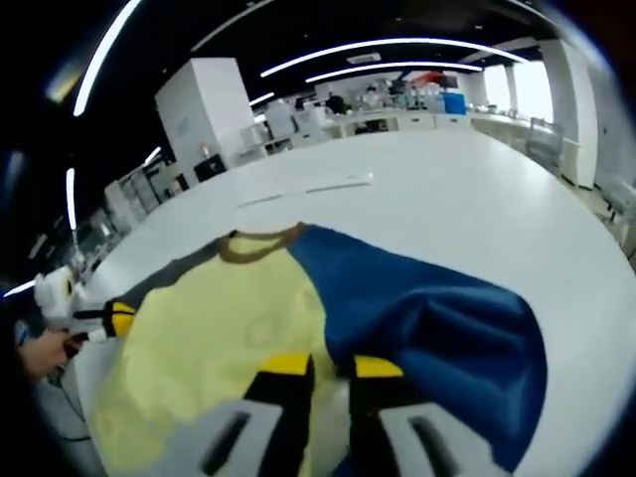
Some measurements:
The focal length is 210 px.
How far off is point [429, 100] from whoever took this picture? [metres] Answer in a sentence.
I'd estimate 1.844 m.
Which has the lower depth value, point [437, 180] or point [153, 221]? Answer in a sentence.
It's point [437, 180].
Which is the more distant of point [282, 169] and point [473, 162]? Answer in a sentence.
Point [282, 169] sits farther back.
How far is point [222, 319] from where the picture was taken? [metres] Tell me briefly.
Somewhere near 0.174 m.
